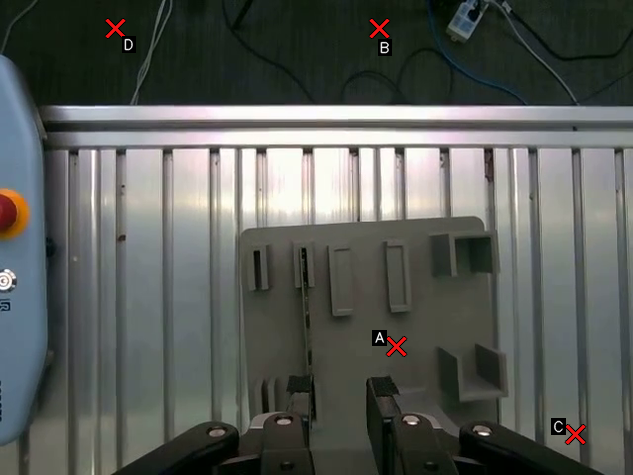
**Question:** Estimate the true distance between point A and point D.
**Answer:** Straight line: 1288 millimetres.

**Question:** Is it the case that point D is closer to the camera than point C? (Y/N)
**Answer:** N

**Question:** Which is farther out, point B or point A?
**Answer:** It's point B.

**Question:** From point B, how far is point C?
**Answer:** Somewhere around 1177 millimetres.

